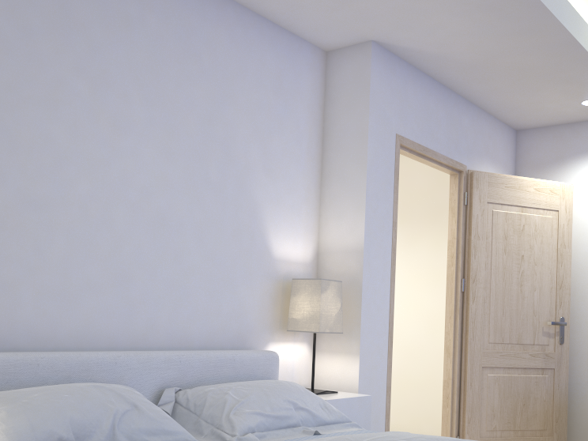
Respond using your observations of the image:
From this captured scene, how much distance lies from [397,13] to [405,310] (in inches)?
116

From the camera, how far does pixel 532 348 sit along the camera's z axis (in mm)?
4801

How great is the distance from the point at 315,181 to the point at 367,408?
1283mm

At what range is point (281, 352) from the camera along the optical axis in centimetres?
364

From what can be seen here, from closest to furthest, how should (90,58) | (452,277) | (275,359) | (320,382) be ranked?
(90,58) → (275,359) → (320,382) → (452,277)

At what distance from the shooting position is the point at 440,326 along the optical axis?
5.68 m

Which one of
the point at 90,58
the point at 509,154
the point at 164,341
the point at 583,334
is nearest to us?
the point at 90,58

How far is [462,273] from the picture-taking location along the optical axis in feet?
15.4

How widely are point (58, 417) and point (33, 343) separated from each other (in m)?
0.58

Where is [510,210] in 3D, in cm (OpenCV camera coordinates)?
(147, -6, 485)

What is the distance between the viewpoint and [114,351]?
2675 mm

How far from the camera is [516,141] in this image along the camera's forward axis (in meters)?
5.54

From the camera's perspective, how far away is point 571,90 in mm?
4602

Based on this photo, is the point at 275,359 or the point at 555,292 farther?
the point at 555,292

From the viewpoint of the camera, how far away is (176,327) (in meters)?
3.07

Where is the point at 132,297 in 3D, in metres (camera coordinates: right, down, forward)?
(-0.68, 0.32, 2.89)

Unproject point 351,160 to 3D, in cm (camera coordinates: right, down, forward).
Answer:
(31, -32, 389)

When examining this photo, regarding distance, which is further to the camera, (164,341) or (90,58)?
(164,341)

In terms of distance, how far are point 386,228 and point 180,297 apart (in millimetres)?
1361

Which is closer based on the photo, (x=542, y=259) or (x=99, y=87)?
(x=99, y=87)

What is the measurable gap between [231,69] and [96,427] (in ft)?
6.39

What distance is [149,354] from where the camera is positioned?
2740 mm

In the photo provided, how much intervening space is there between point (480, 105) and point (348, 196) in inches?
63.6
